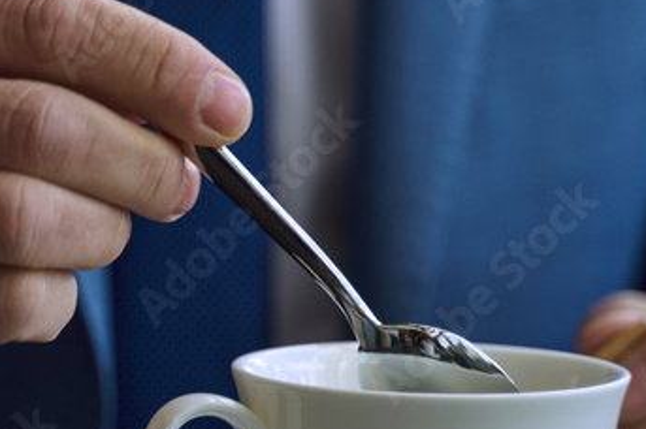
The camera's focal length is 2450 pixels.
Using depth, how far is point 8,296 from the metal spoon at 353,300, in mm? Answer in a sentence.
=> The direct distance between point 8,296 and the metal spoon at 353,300 works out to 79 millimetres.
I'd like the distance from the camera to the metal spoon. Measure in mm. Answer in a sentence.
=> The distance from the camera to the metal spoon is 559 millimetres.
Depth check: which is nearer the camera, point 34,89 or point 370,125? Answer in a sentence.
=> Comparing how far point 34,89 and point 370,125 are from the camera, the nearer is point 34,89.
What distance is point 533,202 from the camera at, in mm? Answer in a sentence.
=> The distance from the camera to point 533,202 is 872 millimetres.
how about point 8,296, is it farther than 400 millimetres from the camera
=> Yes.
